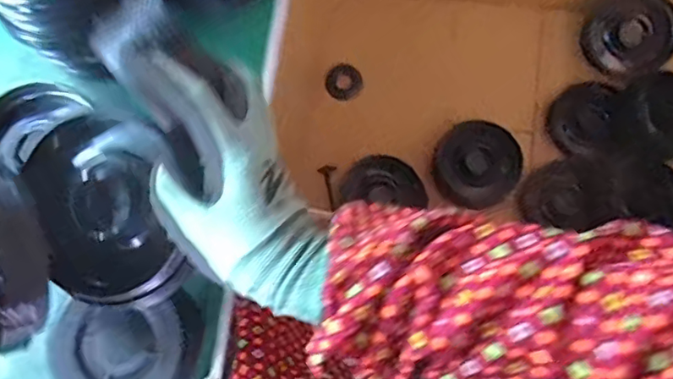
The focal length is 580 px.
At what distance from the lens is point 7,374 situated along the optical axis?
0.474m

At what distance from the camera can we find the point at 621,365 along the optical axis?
0.877ft

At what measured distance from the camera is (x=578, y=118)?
91.5cm

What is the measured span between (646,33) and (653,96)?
0.093 m

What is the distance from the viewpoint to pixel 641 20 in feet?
2.899

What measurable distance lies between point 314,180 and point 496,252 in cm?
63.5

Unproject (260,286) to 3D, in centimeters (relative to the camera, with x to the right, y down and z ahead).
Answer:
(-4.5, 5.6, 33.4)

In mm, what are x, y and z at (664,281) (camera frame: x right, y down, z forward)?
(147, 41, 274)

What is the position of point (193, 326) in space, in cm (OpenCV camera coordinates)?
(-12.0, 11.3, 47.3)

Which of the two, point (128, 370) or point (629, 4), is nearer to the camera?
point (128, 370)

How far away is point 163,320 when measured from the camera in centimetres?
46.2

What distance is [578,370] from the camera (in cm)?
28.1

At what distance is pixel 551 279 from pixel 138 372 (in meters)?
0.329

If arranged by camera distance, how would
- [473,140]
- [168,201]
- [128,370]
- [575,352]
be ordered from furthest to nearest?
[473,140], [128,370], [168,201], [575,352]

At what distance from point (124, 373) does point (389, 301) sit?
0.864ft

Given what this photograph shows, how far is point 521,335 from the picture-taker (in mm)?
284

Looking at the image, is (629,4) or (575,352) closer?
(575,352)

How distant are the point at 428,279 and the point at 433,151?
1.956ft

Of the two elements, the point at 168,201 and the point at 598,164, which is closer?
the point at 168,201

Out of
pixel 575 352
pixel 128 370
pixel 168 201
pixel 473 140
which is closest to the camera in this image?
pixel 575 352

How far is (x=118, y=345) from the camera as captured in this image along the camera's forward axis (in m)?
0.461

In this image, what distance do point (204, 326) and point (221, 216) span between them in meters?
0.184

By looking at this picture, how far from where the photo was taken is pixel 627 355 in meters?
0.266
